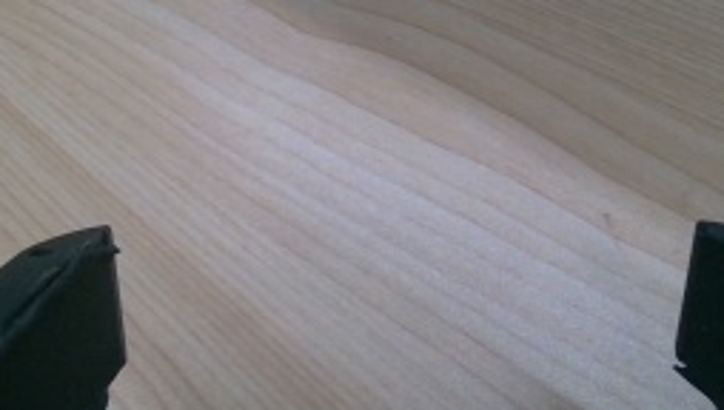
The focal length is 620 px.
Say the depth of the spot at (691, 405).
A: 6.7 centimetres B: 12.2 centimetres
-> B
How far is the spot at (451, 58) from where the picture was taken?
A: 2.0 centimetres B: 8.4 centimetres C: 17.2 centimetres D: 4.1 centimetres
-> C
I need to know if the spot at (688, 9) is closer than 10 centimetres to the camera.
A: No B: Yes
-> A
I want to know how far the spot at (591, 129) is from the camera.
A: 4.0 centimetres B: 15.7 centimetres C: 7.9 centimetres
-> B
